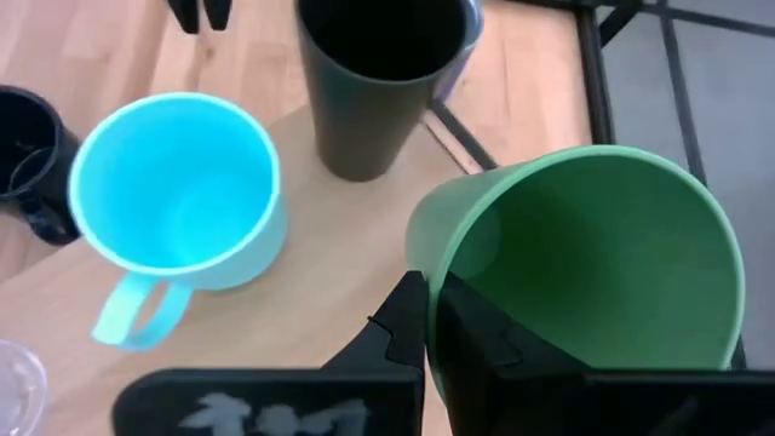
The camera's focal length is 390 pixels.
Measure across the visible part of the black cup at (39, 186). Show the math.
Actual size ≈ 11.3 cm
Endpoints: (39, 97), (39, 236)
Size in the image = 236 − 97 = 139 px
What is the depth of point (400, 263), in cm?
27.1
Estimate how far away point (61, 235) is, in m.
0.32
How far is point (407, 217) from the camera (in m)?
0.28
